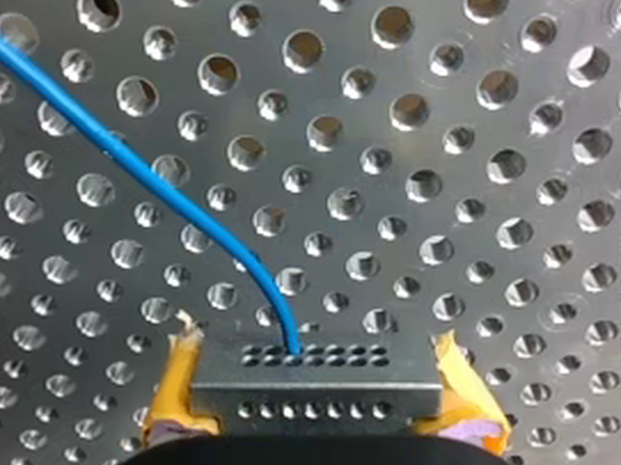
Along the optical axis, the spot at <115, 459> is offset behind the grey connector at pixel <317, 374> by 11.9 cm.
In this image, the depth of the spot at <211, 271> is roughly 18.8 cm.
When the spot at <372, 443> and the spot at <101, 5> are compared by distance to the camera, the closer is the spot at <372, 443>.
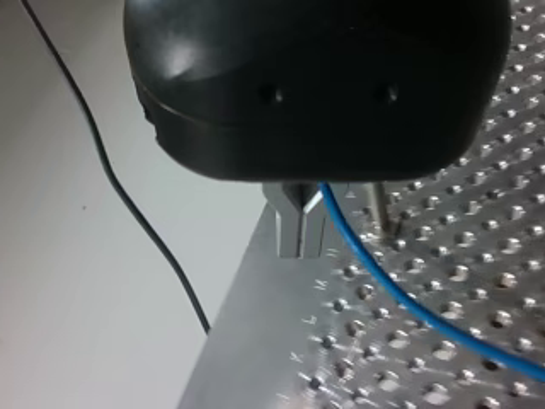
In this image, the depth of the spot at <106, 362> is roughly 103.2 cm.
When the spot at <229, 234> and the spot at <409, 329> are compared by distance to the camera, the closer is the spot at <409, 329>.
